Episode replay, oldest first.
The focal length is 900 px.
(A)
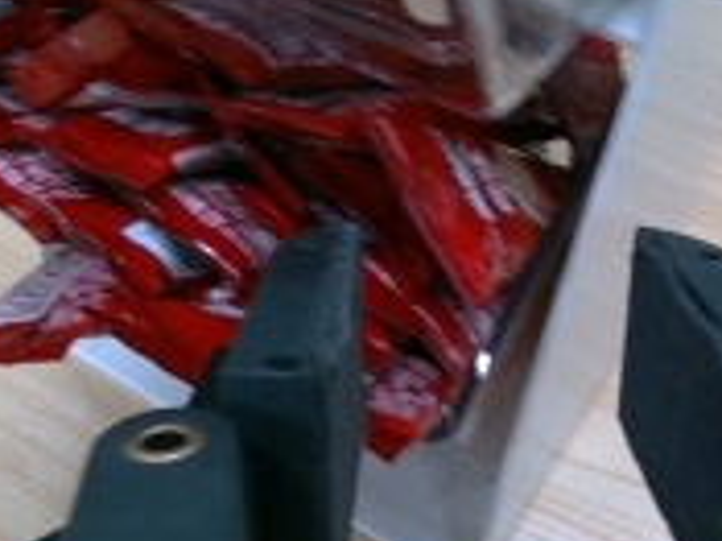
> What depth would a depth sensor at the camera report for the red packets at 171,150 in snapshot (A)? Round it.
I'd estimate 15 cm.
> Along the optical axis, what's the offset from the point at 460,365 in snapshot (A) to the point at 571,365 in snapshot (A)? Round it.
By about 5 cm.
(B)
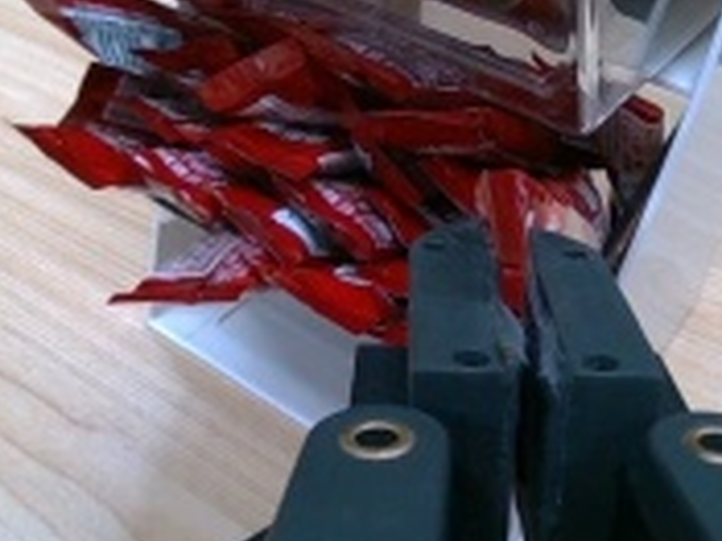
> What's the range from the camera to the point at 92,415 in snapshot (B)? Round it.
Depth: 27 cm.
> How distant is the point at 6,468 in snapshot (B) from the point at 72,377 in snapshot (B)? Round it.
I get 3 cm.
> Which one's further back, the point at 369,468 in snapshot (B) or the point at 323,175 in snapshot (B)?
The point at 323,175 in snapshot (B) is the farther one.
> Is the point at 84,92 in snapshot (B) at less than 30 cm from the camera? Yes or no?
yes
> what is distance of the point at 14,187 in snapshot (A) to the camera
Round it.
I'd estimate 16 cm.
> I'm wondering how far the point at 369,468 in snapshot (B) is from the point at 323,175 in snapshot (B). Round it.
Somewhere around 12 cm.
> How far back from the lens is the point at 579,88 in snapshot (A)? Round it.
Depth: 14 cm.
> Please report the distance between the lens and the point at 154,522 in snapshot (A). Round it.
I'd estimate 6 cm.
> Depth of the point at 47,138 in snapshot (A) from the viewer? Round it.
Approximately 15 cm.
